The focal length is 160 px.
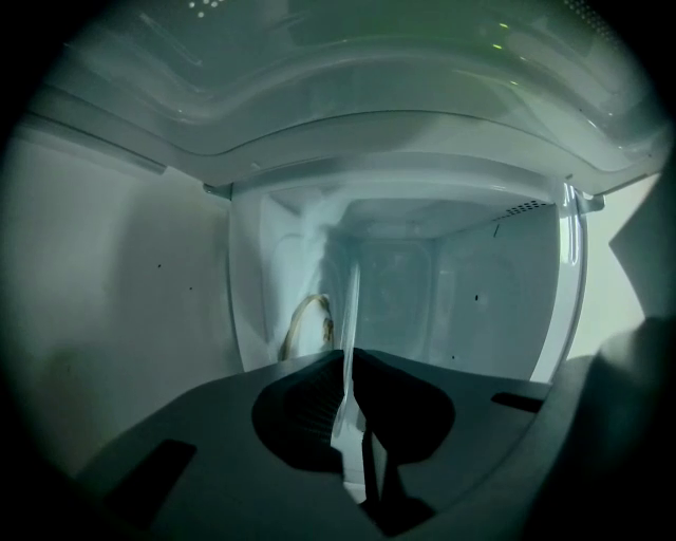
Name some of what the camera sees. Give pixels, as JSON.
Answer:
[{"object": "clear glass turntable plate", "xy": [350, 308]}]

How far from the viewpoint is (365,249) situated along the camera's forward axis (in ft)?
0.89
